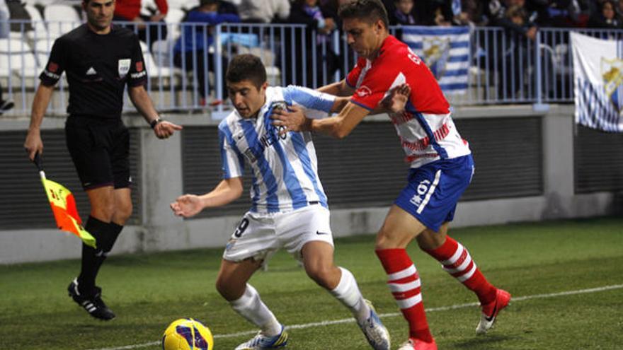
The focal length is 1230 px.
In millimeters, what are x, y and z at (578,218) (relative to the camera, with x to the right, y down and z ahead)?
(3729, 603, 17203)

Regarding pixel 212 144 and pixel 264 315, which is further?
pixel 212 144

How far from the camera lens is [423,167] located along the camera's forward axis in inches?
286

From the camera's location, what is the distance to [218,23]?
46.9ft

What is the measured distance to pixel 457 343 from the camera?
7473 millimetres

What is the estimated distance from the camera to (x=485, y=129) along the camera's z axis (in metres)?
16.5

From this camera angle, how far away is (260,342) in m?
7.39

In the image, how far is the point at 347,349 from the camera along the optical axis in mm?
7336

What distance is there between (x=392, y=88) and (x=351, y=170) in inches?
334

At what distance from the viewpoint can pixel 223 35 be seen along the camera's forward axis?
14.4m

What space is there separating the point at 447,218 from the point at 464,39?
8.68 meters

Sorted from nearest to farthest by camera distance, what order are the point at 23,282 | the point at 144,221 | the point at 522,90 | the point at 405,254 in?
the point at 405,254 < the point at 23,282 < the point at 144,221 < the point at 522,90

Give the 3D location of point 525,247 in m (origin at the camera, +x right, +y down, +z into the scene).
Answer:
(2.38, 0.80, 13.71)

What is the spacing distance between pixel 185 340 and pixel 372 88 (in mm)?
1750

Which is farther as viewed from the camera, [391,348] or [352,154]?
[352,154]

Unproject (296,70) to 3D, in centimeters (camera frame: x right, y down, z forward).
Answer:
(-18, -127, 1495)

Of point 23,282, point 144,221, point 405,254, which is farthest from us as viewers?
point 144,221

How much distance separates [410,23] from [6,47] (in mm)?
5278

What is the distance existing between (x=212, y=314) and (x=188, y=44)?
563cm

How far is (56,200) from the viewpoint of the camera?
8.56m

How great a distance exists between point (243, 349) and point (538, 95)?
405 inches

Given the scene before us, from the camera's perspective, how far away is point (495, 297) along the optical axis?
780cm

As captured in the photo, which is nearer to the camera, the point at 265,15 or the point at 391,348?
the point at 391,348
